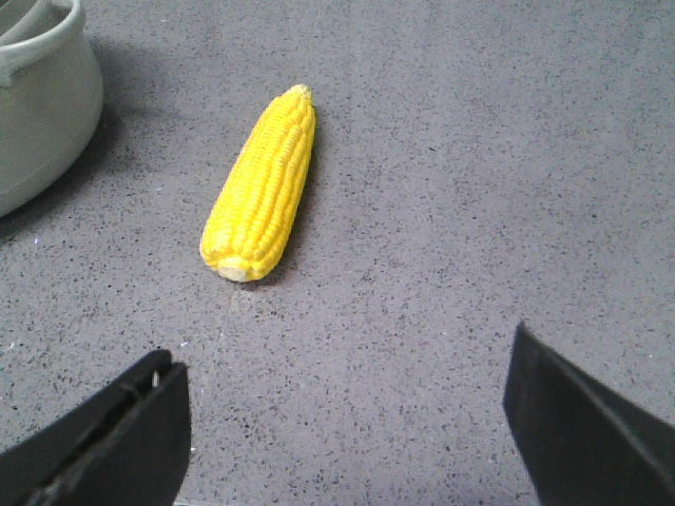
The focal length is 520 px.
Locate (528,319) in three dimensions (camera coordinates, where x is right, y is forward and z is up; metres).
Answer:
(0.119, 0.318, -0.048)

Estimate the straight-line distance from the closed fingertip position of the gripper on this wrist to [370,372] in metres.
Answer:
0.189

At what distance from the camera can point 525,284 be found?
33.4 centimetres

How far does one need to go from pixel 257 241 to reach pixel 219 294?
2.00 inches

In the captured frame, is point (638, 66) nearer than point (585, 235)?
No

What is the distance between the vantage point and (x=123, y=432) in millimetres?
87

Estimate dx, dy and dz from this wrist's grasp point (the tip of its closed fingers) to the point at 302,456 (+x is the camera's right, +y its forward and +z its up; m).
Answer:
(-0.020, 0.156, -0.081)

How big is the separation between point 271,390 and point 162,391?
0.201 meters

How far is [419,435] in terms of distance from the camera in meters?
0.277

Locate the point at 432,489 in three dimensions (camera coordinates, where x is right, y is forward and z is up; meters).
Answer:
(0.049, 0.261, -0.124)

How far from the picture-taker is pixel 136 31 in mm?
525

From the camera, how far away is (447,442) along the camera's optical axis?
0.903 feet

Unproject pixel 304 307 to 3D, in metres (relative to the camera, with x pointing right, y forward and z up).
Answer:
(-0.019, 0.327, -0.042)

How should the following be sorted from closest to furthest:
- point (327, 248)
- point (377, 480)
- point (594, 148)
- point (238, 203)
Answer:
point (377, 480) → point (238, 203) → point (327, 248) → point (594, 148)

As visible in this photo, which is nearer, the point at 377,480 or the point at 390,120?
the point at 377,480

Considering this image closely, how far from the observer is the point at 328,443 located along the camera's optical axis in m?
0.276

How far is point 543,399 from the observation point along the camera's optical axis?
9.7cm

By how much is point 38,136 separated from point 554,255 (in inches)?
13.70

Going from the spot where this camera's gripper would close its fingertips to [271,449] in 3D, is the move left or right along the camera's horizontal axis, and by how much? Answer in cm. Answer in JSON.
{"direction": "left", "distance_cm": 3.6}

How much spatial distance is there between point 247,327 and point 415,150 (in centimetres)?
19.5

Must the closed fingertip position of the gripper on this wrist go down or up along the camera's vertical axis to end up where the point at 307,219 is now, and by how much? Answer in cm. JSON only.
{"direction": "up", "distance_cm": 4.7}

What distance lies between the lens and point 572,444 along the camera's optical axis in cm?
8.8

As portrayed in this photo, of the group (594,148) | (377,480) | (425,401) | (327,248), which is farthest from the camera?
(594,148)

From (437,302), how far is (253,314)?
0.115m

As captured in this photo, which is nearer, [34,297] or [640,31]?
[34,297]

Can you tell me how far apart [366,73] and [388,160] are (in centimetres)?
11.5

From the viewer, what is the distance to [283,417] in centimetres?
28.5
